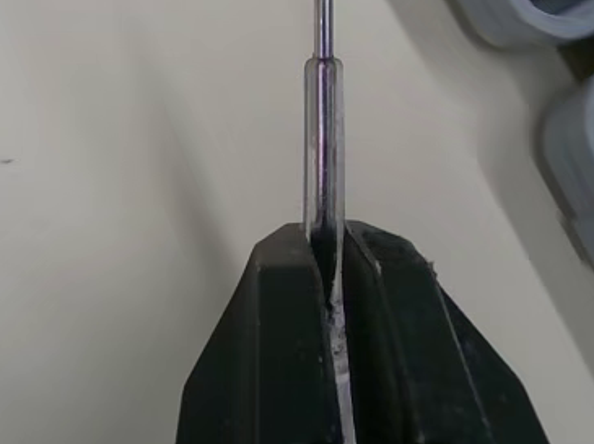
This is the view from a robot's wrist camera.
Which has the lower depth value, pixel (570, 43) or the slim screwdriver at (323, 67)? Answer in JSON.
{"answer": "slim screwdriver at (323, 67)"}
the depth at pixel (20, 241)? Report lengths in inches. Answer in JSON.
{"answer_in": 4.7}
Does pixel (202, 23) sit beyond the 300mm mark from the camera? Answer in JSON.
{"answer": false}
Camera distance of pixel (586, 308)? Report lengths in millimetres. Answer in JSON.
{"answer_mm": 151}
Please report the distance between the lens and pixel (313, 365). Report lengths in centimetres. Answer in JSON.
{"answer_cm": 6.5}
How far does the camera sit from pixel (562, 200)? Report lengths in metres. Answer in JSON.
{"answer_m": 0.151}
